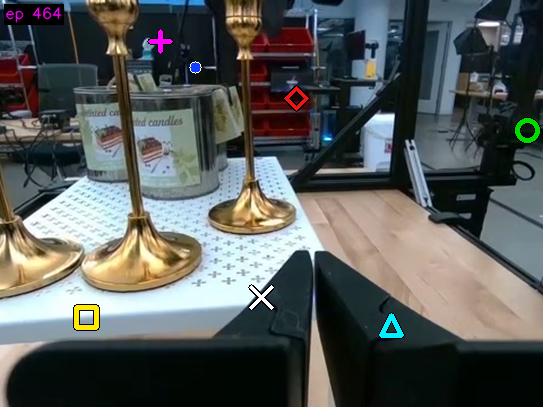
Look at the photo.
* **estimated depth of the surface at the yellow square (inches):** 6.8
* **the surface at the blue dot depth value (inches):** 162.1
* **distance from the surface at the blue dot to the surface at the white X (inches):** 173.5
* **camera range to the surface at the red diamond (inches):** 145.1
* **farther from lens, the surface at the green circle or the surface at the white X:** surface at the green circle
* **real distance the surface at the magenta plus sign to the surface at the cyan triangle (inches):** 187.9
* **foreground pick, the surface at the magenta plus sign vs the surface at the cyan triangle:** surface at the cyan triangle
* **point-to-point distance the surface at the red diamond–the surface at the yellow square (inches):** 145.5
